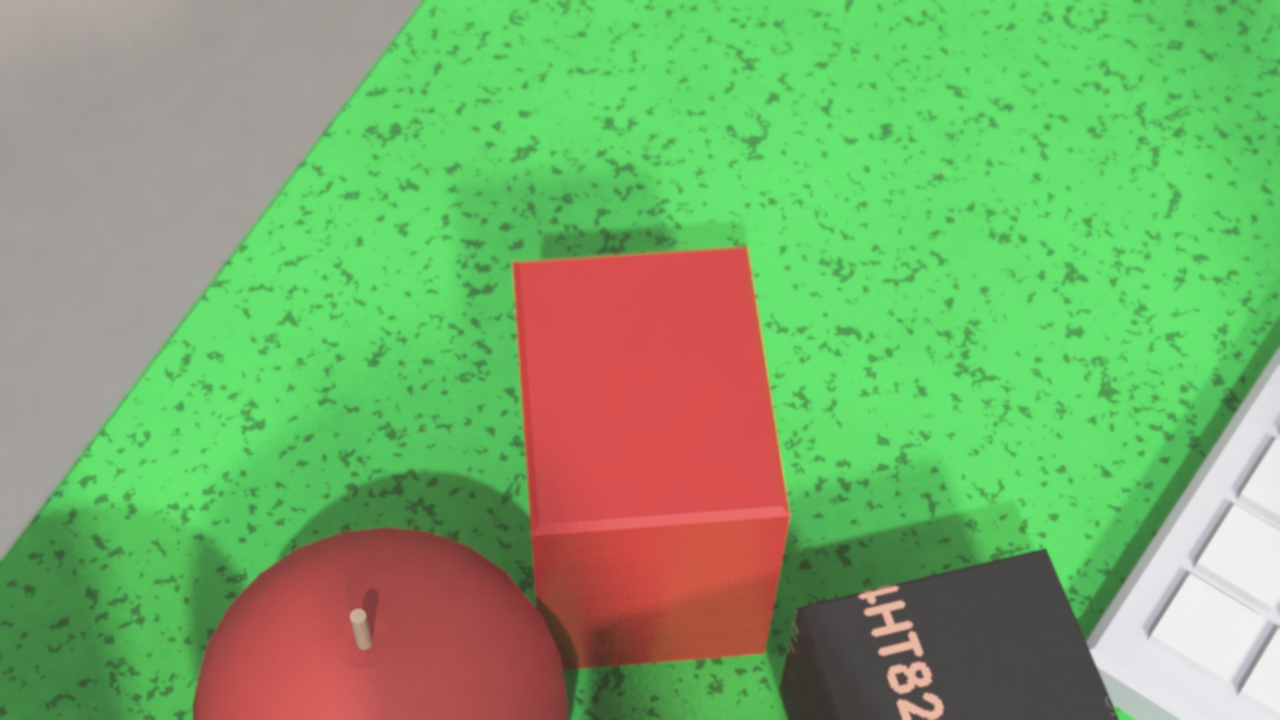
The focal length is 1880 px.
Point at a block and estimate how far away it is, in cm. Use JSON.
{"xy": [649, 456], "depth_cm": 32.6}
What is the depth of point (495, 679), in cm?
31.1
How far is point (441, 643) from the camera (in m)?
0.309
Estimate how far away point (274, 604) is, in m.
0.315
